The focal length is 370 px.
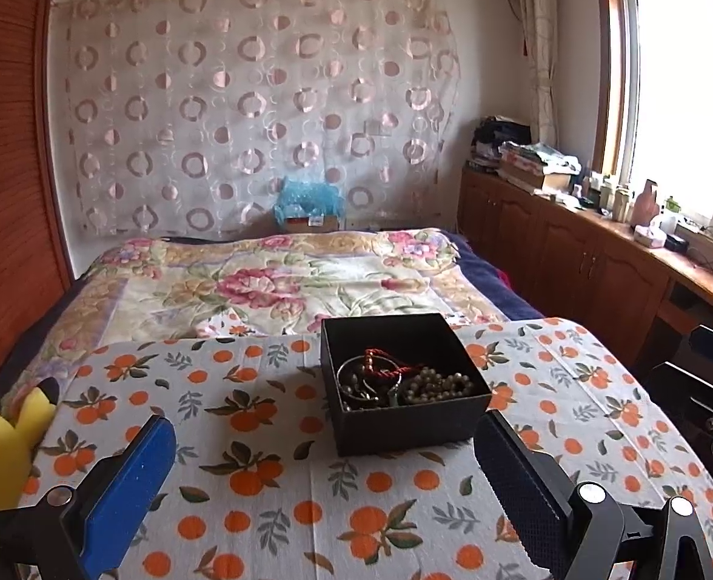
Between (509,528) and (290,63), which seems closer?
(509,528)

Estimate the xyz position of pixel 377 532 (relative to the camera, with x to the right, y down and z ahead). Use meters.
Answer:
(0.018, 0.173, 0.226)

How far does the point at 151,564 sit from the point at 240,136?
203.4 cm

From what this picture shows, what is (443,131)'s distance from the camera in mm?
2098

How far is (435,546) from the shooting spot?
0.216m

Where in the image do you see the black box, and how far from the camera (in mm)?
(402,381), 352 mm

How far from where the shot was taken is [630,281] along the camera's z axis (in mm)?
1150

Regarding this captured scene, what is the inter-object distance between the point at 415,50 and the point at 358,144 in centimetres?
68.3

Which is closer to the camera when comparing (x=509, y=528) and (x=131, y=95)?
(x=509, y=528)

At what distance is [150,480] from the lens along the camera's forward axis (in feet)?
0.274

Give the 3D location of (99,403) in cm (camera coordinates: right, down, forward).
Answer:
(-25.7, 11.2, 29.8)

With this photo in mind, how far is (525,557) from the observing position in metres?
0.203

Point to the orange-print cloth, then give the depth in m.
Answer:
(327,536), 0.221 m

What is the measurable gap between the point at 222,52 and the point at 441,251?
1.529 m

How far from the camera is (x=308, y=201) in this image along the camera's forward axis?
2.063 m

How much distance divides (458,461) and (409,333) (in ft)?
0.475

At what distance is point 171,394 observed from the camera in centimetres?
32.7

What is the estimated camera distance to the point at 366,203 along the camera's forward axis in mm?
2199

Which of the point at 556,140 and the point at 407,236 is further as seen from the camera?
the point at 556,140
